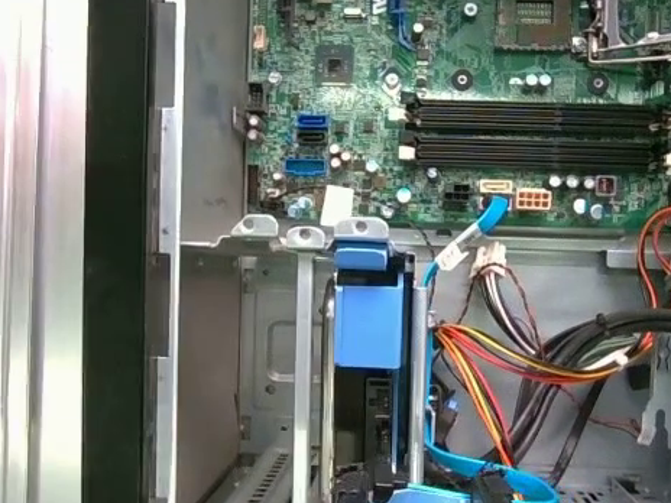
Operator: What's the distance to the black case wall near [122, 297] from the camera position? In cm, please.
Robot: 17.6 centimeters
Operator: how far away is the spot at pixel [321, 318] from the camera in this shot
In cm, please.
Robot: 19.5 centimeters
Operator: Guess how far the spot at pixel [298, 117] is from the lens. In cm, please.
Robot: 32.7 centimeters
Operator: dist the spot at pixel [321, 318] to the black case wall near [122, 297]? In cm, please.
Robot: 6.3 centimeters
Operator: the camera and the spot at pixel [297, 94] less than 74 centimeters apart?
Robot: yep
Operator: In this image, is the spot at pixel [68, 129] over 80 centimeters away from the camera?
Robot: nope
